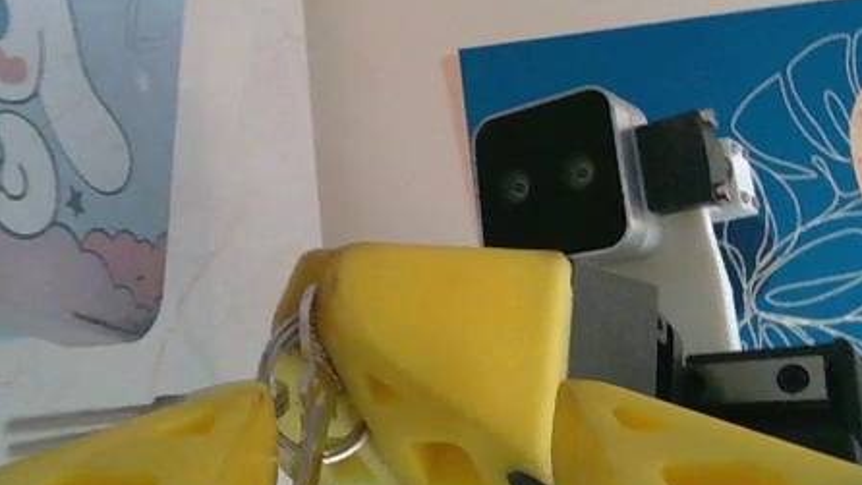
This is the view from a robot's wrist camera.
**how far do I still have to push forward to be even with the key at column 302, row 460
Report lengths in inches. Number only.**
0.5

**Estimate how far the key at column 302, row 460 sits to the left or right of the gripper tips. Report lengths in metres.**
left 0.017

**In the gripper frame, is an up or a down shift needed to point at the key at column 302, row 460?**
down

